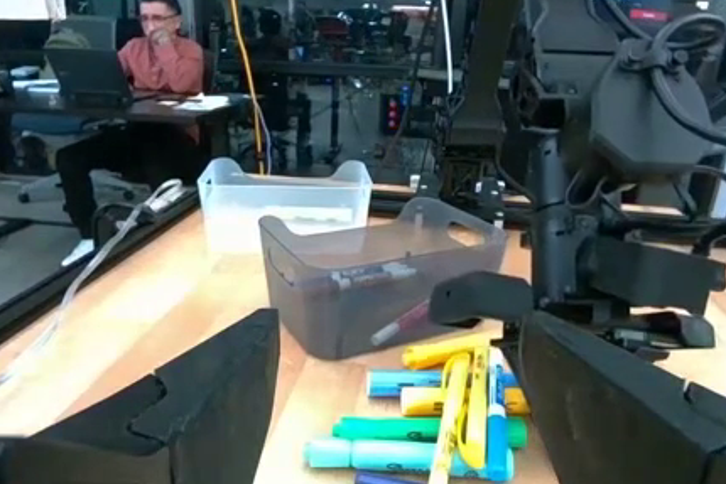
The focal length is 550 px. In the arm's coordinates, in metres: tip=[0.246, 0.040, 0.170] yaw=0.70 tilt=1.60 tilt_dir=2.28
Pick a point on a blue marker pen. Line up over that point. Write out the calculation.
Blue marker pen: pixel (382, 456)
Spot straight below the gripper: below the picture
Offset right in the picture: about 0.015 m
Offset up in the picture: about 0.161 m
Picture right, in the arm's axes = (cos(yaw), sin(yaw)) = (cos(0.70), sin(0.70)) = (0.765, 0.644)
Picture up, in the arm's axes = (-sin(yaw), cos(yaw)) = (-0.644, 0.765)
Move = offset right * picture right + offset up * picture up = 0.015 * (0.765, 0.644) + 0.161 * (-0.644, 0.765) = (-0.092, 0.133) m
New position = tip + move = (0.246, 0.040) + (-0.092, 0.133) = (0.154, 0.173) m
Length of the move = sqrt((-0.092)^2 + 0.133^2) = 0.162 m
Lined up before the move (within 0.02 m)? 0.162 >= 0.02, so no
